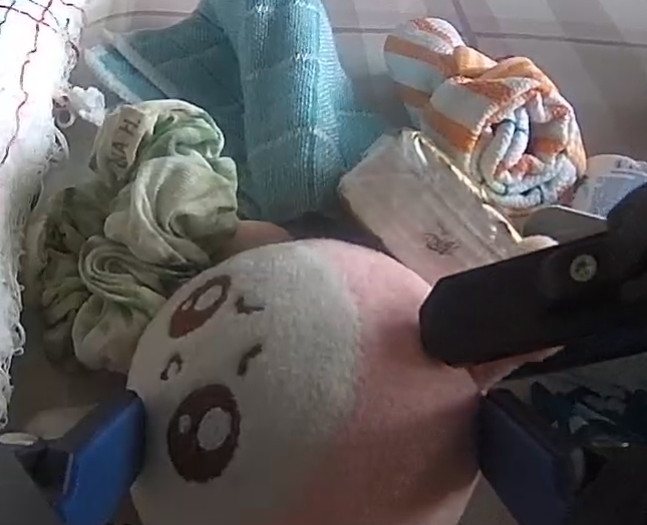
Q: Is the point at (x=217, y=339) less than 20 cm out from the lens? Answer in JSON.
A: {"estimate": true}
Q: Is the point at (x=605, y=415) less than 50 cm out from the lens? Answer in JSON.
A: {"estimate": true}
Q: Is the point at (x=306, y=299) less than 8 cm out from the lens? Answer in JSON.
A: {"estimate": false}
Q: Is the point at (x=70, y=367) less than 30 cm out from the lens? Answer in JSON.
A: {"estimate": true}
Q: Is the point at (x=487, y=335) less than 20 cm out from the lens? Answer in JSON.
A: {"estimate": true}
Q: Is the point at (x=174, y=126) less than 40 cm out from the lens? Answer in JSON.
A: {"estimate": true}
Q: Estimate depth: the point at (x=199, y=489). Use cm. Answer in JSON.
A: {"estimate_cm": 13.3}
